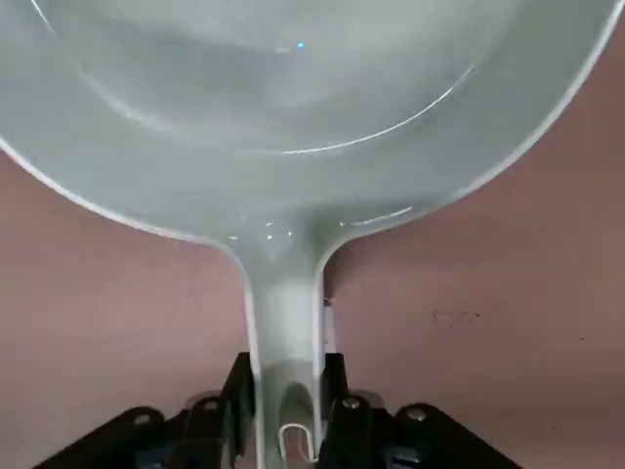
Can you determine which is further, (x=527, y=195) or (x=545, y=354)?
(x=545, y=354)

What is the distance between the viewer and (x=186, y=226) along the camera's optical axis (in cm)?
15.1

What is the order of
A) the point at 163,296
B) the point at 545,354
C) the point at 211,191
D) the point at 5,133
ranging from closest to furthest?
the point at 5,133
the point at 211,191
the point at 163,296
the point at 545,354

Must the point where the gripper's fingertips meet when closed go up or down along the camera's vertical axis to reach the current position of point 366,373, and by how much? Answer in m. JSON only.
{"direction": "down", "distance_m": 0.044}

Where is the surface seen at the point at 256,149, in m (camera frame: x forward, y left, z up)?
(0.187, 0.028, 0.043)

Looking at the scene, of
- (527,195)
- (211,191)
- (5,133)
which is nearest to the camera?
(5,133)

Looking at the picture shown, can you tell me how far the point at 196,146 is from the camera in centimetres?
18.3

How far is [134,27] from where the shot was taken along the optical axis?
0.169m

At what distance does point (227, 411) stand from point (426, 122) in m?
0.143

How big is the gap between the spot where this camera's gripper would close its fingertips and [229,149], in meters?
0.107

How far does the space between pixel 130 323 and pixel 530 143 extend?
0.239 m

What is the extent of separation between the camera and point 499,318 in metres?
0.247

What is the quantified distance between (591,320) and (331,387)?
8.75 inches

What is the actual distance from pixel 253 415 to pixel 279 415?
0.016m

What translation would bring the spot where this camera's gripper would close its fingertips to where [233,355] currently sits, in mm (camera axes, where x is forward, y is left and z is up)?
(101, 46, -26)

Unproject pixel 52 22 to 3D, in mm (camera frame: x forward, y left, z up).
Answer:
(161, 112, 92)

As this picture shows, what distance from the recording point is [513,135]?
13.6 cm

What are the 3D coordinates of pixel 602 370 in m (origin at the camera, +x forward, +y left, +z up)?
(0.277, -0.213, -0.099)

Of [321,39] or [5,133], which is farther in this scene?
[321,39]

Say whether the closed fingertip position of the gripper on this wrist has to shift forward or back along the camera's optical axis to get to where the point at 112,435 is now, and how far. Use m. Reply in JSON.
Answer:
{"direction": "back", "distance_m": 0.059}

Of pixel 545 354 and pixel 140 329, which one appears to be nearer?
pixel 140 329

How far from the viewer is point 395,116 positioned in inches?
7.07

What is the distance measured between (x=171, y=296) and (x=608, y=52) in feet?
0.845

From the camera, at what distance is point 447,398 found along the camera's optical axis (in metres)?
0.287

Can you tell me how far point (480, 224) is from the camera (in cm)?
21.2

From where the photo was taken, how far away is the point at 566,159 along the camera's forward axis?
0.638ft

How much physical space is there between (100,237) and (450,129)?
18.9 centimetres
